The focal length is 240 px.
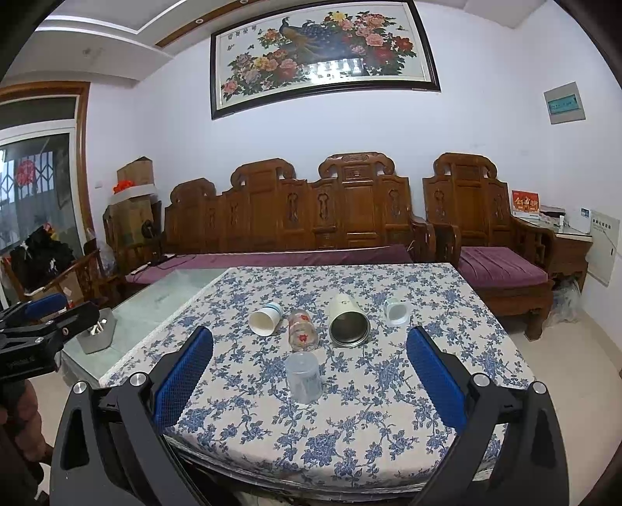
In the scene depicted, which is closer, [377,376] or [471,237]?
[377,376]

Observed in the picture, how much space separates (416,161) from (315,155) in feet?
2.37

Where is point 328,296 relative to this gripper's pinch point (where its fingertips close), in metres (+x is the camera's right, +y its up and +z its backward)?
(0.058, -0.073, -0.626)

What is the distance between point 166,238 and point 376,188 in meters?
1.91

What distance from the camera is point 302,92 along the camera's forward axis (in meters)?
1.45

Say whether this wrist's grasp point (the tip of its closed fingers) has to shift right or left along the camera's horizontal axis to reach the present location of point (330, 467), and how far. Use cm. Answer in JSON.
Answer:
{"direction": "right", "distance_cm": 2.8}

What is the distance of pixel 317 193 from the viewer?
1633 mm

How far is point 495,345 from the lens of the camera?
40.5cm

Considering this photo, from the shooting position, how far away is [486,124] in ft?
3.90

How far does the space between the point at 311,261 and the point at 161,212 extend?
1723mm

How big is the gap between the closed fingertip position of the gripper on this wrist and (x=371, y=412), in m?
0.31

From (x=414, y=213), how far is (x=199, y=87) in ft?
7.07

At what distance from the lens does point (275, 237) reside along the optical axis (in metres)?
1.73

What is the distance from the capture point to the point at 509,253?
1.14 m

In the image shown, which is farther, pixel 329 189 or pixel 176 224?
pixel 176 224

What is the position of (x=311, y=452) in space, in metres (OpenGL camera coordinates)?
(0.003, -0.281, -0.272)

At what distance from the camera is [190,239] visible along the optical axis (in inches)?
76.04

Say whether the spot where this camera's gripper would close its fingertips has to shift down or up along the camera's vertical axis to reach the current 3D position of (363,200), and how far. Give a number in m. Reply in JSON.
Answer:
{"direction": "up", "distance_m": 0.455}

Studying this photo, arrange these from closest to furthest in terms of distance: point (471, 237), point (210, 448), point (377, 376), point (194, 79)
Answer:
point (210, 448), point (377, 376), point (471, 237), point (194, 79)

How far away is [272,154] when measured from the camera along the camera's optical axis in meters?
1.67

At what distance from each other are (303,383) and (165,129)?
2.53m

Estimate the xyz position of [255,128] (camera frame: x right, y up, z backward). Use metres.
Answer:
(-0.424, 1.042, -1.626)

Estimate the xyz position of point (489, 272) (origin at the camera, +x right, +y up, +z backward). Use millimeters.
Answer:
(871, -49, -919)

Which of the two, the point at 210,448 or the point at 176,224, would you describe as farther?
the point at 176,224

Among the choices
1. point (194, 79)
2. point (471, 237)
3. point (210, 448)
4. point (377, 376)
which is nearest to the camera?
point (210, 448)

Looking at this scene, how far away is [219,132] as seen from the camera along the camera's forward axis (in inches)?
66.75

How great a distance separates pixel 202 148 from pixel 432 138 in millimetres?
1843
